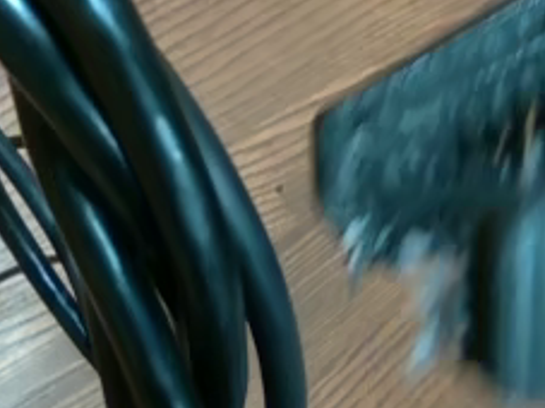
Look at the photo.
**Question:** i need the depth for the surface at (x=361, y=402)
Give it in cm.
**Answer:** 52.8 centimetres

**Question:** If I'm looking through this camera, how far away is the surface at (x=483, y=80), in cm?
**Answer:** 9.7 centimetres

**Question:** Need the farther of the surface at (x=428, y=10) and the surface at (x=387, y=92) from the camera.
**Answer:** the surface at (x=428, y=10)

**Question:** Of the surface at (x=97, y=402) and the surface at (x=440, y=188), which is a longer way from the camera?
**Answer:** the surface at (x=97, y=402)

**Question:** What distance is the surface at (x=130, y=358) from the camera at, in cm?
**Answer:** 6.9 centimetres

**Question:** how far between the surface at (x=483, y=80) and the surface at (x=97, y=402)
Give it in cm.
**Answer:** 39.5 centimetres

